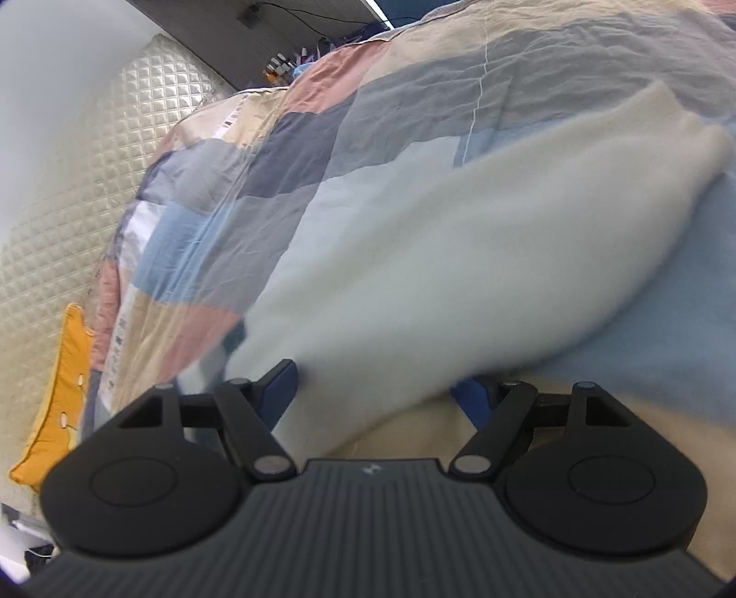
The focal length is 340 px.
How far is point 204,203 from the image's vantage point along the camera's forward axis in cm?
53.1

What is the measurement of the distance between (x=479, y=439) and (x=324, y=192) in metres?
0.299

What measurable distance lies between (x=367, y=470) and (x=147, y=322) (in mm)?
574

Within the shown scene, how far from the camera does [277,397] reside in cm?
10.8

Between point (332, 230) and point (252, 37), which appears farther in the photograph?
point (252, 37)

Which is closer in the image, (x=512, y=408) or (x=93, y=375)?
(x=512, y=408)

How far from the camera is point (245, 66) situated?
1094mm

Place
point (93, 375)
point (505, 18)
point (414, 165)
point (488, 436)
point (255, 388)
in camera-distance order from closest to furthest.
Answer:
point (488, 436)
point (255, 388)
point (414, 165)
point (505, 18)
point (93, 375)

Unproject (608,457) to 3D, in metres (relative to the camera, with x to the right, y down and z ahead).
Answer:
(0.047, 0.034, 0.049)

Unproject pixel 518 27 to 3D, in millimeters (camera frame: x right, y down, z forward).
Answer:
(148, -264, 250)

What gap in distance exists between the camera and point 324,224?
0.950ft

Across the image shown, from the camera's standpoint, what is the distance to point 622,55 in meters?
0.155

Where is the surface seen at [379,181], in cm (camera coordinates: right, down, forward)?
(0.4, -8.2, 26.1)

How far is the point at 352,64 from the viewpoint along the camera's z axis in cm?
48.6

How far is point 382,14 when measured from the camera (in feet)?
3.272

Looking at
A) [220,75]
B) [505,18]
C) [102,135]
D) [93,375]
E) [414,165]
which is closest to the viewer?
[414,165]

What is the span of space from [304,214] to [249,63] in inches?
48.02

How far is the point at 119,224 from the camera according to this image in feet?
2.016

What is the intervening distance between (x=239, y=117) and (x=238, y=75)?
70.0cm

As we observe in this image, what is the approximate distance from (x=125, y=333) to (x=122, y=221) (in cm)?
30.7

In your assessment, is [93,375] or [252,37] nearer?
[93,375]

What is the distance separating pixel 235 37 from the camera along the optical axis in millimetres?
1048

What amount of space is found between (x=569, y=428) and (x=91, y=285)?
1.135 meters
